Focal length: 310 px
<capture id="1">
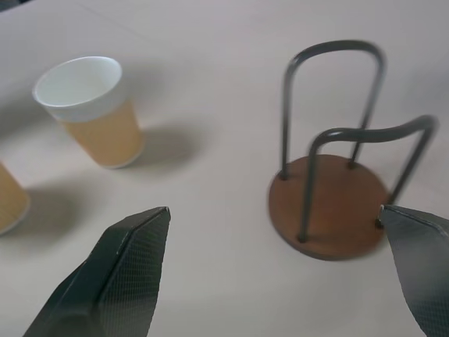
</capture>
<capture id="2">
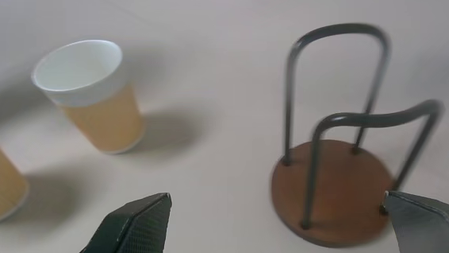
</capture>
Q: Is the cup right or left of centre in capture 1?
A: Left.
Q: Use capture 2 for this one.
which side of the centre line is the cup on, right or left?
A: Left.
